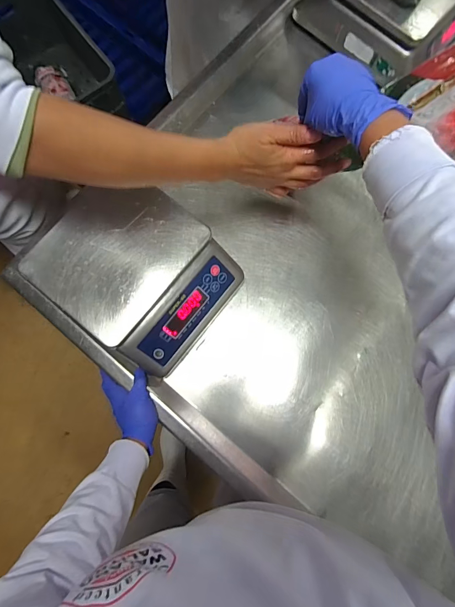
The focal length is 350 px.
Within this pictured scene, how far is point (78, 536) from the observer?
37.2 cm

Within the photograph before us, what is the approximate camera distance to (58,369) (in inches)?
52.55

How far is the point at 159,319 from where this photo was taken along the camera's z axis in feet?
1.720

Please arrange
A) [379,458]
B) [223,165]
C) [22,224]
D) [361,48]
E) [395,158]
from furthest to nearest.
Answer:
[22,224] > [361,48] > [379,458] > [223,165] > [395,158]

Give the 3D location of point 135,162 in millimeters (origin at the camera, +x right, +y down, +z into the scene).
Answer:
(-102, -156, 386)

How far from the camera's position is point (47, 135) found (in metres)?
0.328

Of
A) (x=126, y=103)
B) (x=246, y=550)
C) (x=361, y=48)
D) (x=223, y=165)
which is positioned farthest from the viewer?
(x=126, y=103)

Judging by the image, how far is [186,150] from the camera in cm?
40.6

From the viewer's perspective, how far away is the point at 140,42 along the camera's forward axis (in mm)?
1447

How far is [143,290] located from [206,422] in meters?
0.240

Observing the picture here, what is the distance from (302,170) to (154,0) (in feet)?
4.542

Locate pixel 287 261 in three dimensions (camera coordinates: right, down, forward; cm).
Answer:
(10.6, -7.5, 61.5)

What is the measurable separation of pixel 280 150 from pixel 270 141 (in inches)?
0.65

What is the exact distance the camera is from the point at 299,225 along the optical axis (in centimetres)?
62.2

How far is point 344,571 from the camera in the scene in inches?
8.10

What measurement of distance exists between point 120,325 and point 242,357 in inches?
19.61

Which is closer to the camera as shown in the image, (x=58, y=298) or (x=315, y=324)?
(x=58, y=298)

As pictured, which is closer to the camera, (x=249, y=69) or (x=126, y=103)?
(x=249, y=69)

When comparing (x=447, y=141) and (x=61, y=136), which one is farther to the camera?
(x=447, y=141)

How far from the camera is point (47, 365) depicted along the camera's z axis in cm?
133.7

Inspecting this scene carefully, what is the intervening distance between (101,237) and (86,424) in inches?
42.83

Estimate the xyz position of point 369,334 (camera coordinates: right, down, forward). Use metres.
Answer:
(0.241, 0.053, 0.586)

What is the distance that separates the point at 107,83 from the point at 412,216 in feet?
3.985
